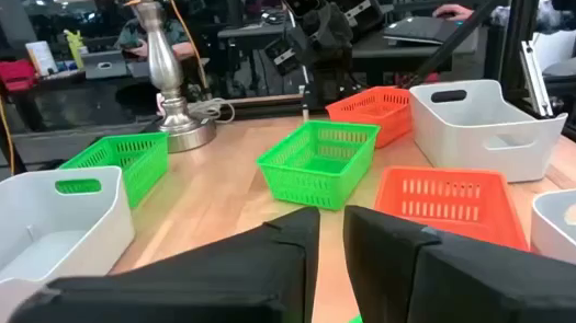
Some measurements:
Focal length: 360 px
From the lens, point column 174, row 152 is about 69.3 centimeters away.
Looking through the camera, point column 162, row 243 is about 42.0 centimeters away.
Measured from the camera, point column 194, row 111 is 74.2 centimeters away.
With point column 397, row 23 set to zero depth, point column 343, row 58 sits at -39.8 centimeters.
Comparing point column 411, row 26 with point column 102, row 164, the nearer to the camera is point column 102, row 164.
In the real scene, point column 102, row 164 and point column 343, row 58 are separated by 45.0 centimeters, point to point.
